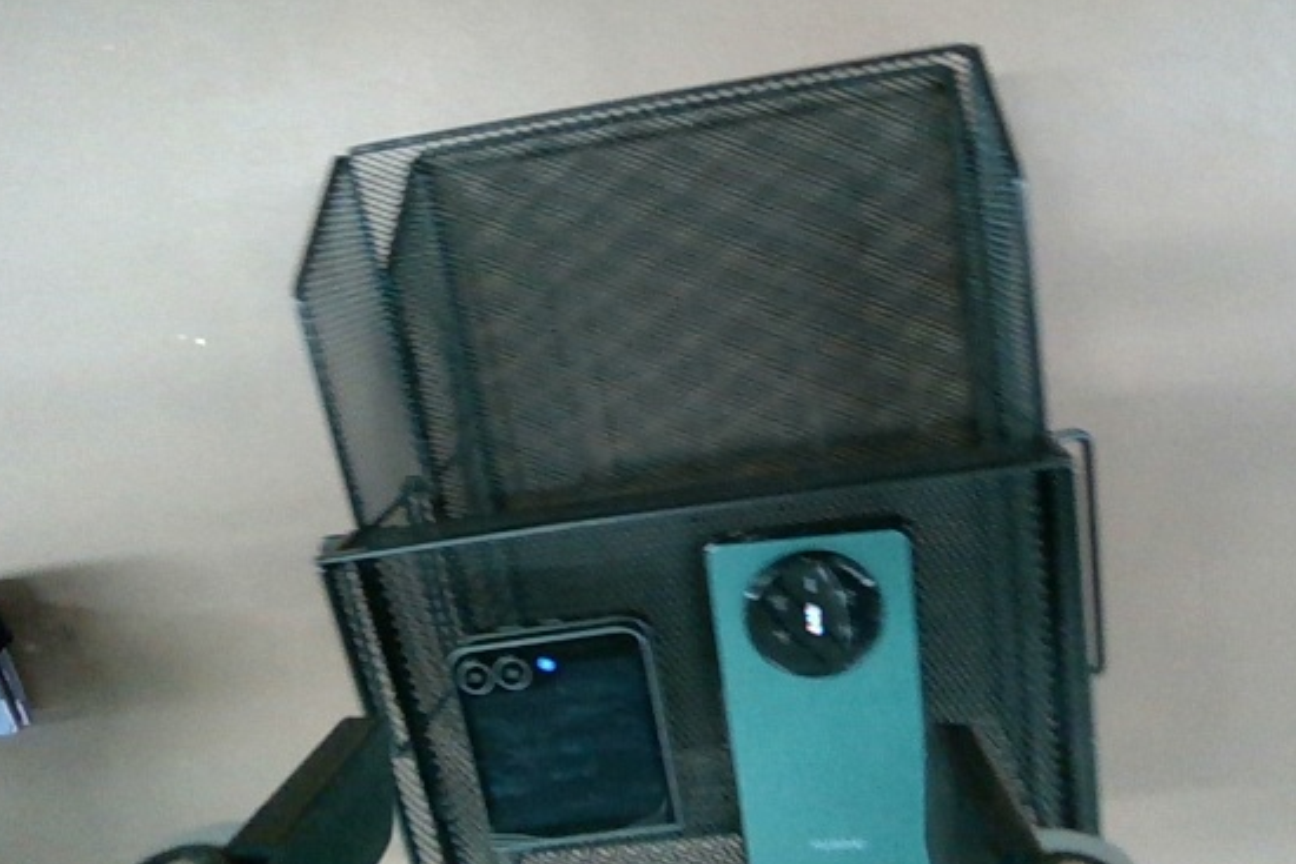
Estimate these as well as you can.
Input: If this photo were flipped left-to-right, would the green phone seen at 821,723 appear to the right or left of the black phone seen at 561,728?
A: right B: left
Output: B
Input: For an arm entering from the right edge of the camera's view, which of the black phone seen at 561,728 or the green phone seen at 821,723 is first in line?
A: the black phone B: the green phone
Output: B
